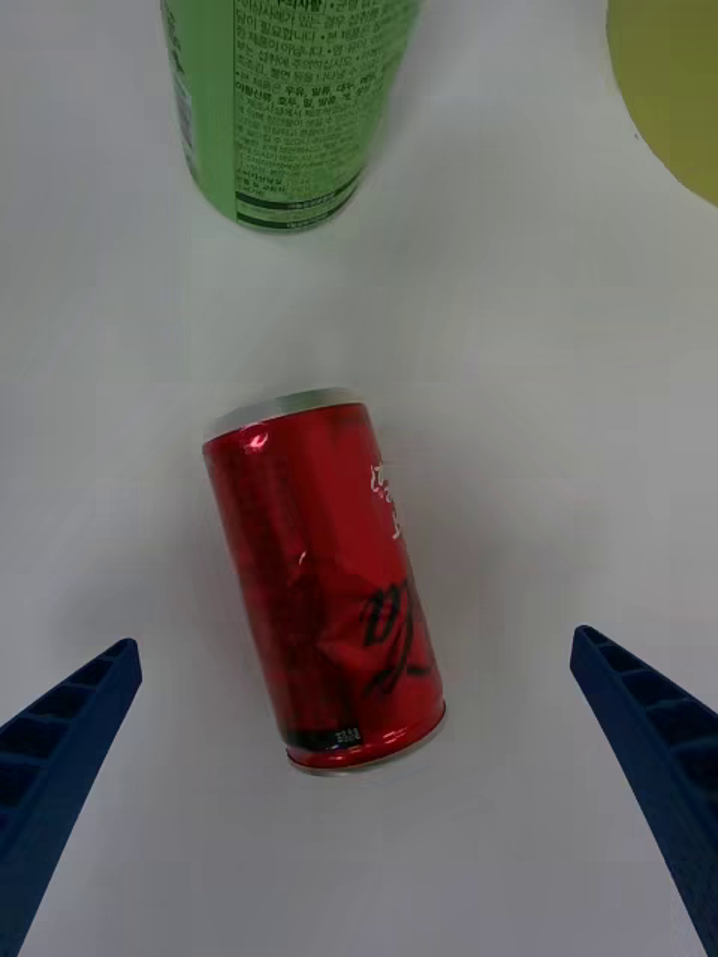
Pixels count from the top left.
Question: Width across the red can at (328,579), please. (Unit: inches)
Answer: 2.0in

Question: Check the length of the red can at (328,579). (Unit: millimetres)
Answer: 102mm

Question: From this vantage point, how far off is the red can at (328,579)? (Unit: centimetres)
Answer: 16.0cm

